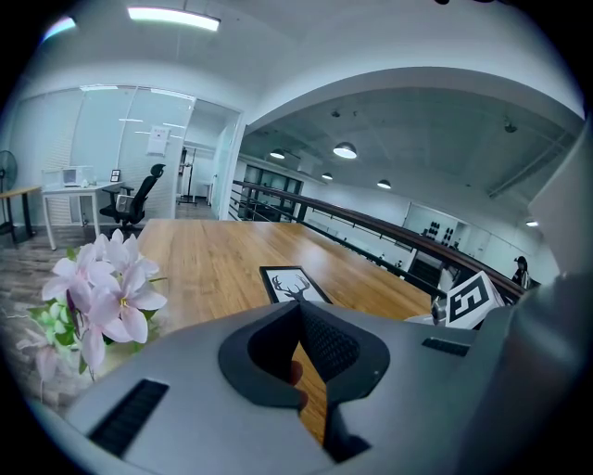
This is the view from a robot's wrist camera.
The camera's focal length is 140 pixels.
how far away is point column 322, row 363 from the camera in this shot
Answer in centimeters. 6.9 centimeters.
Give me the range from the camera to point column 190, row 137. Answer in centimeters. 312.6 centimeters.
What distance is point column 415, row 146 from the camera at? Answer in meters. 2.575 meters.
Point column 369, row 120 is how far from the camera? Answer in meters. 2.496 meters.
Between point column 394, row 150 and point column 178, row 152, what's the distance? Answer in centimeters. 520.6 centimeters.
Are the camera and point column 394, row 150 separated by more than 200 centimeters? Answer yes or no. Yes.
